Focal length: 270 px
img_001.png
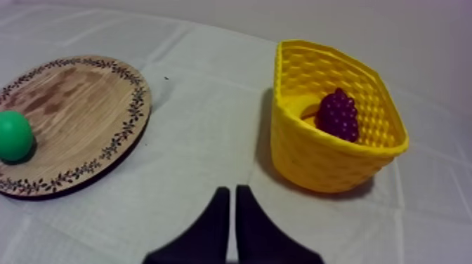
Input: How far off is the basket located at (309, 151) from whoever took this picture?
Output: Approximately 27.4 centimetres.
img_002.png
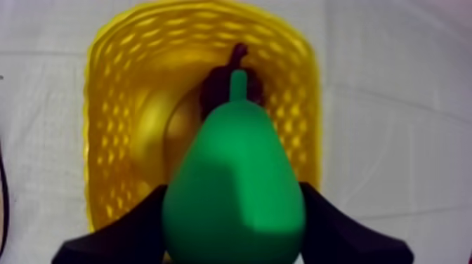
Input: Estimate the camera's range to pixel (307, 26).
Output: Approximately 31.6 centimetres.
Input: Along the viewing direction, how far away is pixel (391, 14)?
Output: Approximately 35.4 centimetres.
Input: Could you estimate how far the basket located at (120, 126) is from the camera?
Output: Approximately 21.2 centimetres.
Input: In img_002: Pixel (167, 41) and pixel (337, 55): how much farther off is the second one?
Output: Approximately 9.9 centimetres.
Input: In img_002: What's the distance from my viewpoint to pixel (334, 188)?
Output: Approximately 32.3 centimetres.
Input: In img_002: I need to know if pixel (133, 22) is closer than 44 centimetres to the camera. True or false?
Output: True.
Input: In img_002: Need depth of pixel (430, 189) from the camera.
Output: Approximately 37.2 centimetres.
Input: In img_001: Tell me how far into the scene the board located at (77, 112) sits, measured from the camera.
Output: Approximately 34.4 centimetres.
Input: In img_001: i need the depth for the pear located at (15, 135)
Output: Approximately 24.1 centimetres.
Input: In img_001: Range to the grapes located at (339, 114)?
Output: Approximately 38.7 centimetres.
